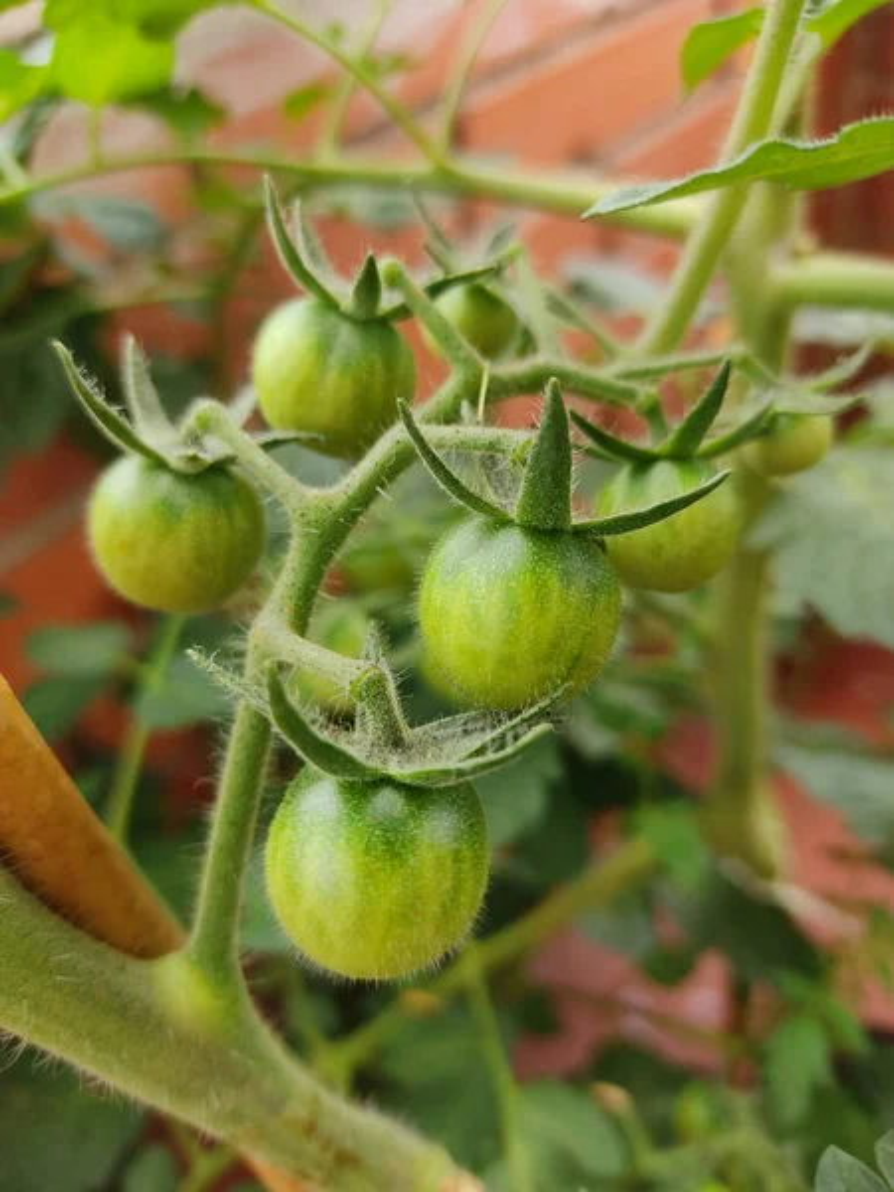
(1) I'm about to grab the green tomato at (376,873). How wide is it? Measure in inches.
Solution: 0.8
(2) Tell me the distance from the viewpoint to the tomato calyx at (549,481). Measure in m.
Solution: 0.188
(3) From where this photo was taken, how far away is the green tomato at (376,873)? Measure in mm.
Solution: 186
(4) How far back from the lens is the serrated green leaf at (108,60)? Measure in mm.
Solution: 301
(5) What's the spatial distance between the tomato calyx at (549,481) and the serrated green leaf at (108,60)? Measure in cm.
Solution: 15.4
